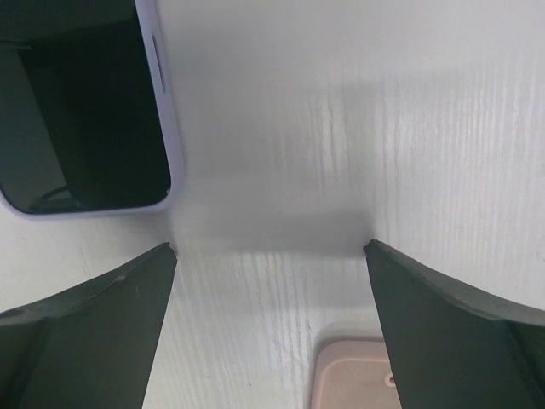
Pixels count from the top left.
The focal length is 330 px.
From the camera, how far is the point at (328, 157) (mm)? A rough figure will do. Digits only.
134
which of the point at (248, 16) and the point at (190, 188) does the camera see from farther away
point at (190, 188)
Along the viewing direction, how far away is the point at (394, 146) (mm)? A rough figure will do. Digits only.
132
